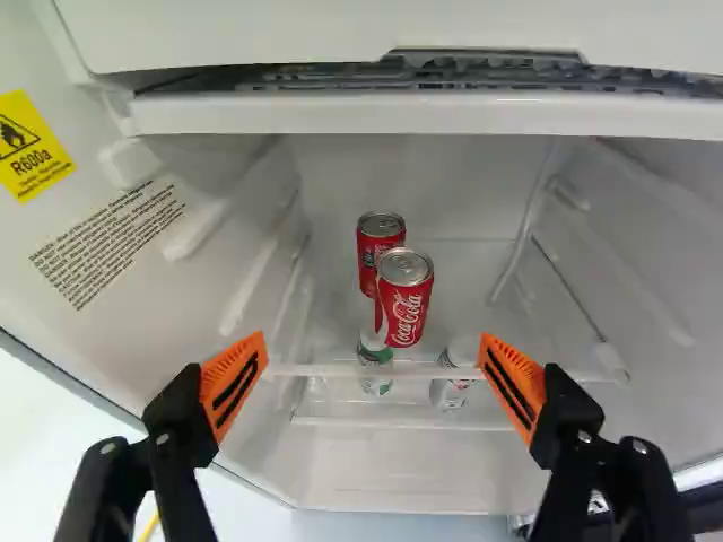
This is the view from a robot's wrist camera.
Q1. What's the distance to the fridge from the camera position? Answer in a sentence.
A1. The fridge sits about 37.3 cm away.

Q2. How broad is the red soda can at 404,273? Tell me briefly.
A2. Something like 5.0 cm.

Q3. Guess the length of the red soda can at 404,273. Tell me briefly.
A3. 11.0 cm or so.

